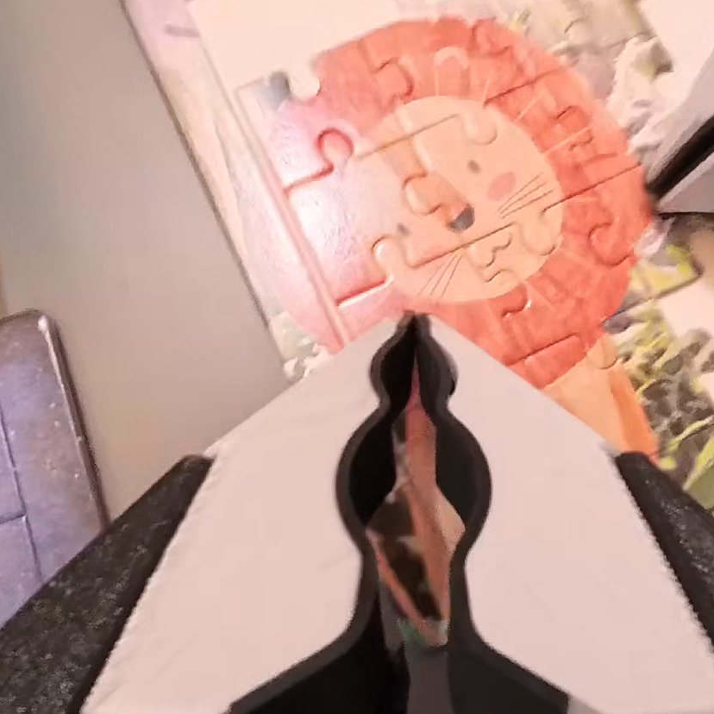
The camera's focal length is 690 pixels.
[request] How far off is point (x=197, y=129) from whoever took this picture in mm? Use a full sentence.
[reply] Point (x=197, y=129) is at a depth of 180 millimetres.
[request] How far does point (x=146, y=216) lie from the point of view of this shot in mm? Use a full sentence.
[reply] The z-distance from the camera to point (x=146, y=216) is 176 millimetres.
[request] How far away does point (x=38, y=630) sit from the point where this was shot in mm? Use a full sentence.
[reply] The depth of point (x=38, y=630) is 74 millimetres.
